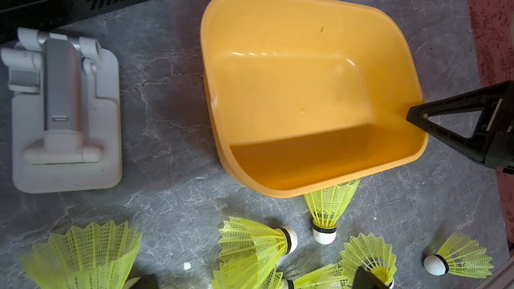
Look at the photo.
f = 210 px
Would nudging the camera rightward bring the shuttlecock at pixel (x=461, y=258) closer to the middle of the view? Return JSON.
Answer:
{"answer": "yes"}
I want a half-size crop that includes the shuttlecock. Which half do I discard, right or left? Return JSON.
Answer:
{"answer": "left"}
